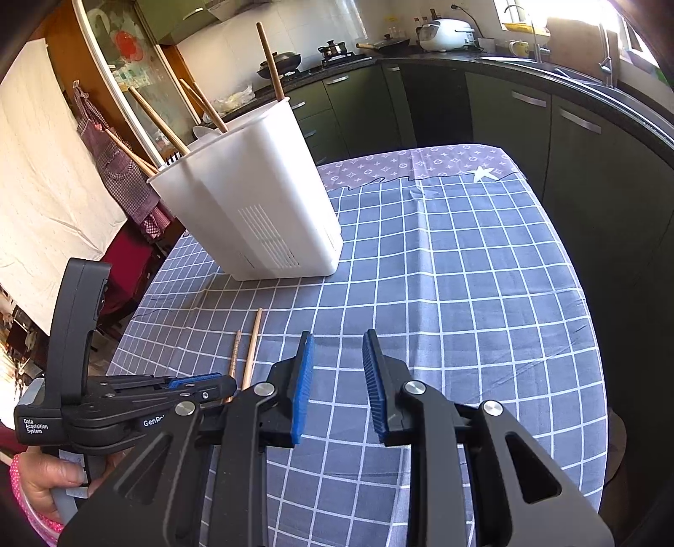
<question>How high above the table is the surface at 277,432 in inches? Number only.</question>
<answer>4.3</answer>
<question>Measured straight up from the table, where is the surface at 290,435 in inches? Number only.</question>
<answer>4.2</answer>
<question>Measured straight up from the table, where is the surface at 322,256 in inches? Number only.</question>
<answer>1.1</answer>
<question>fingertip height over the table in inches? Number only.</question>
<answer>2.4</answer>
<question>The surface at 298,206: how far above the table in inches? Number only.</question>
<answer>3.3</answer>
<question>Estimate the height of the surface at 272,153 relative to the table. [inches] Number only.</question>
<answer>5.1</answer>
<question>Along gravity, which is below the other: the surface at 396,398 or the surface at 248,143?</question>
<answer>surface at 396,398</answer>
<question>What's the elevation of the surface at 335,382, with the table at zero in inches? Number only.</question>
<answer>0.0</answer>
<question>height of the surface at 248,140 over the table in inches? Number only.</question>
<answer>5.8</answer>
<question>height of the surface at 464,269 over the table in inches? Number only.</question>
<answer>0.0</answer>
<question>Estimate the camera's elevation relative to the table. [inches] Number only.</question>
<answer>7.0</answer>
